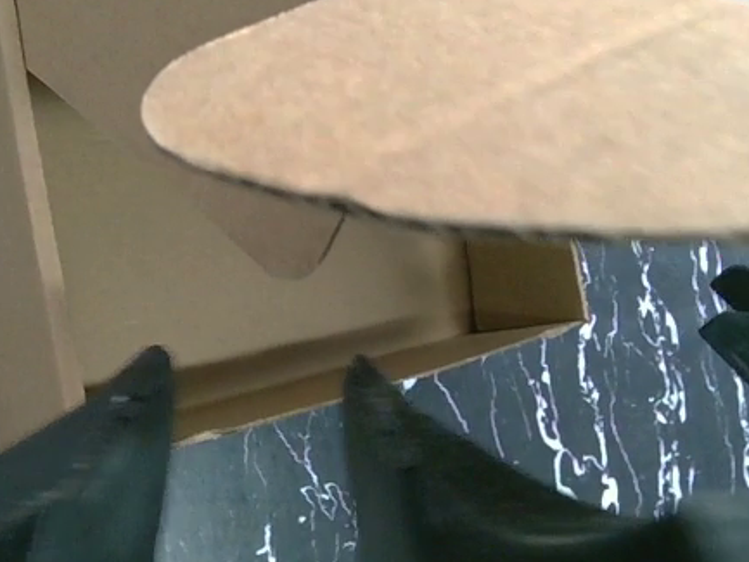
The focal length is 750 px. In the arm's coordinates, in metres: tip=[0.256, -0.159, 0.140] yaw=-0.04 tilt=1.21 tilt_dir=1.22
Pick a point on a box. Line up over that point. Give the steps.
Box: pixel (298, 82)
Spot straight below the gripper: (19, 394)
Gap right in the picture ~ -0.057 m (measured parallel to the ground, though from here the point appears right of the landing spot)
Gap up in the picture ~ 0.012 m
Picture right, in the arm's axes = (cos(yaw), sin(yaw)) = (cos(-0.04), sin(-0.04)) = (0.999, -0.040)
Picture up, in the arm's axes = (-sin(yaw), cos(yaw)) = (0.040, 0.999)
Move = gap right * picture right + gap up * picture up = -0.057 * (0.999, -0.040) + 0.012 * (0.040, 0.999) = (-0.056, 0.014) m
New position = tip + move = (0.256, -0.159) + (-0.056, 0.014) = (0.200, -0.145) m
Distance to move = sqrt((-0.056)**2 + 0.014**2) = 0.058 m
Already lined up (within 0.02 m)? 0.058 >= 0.02, so no
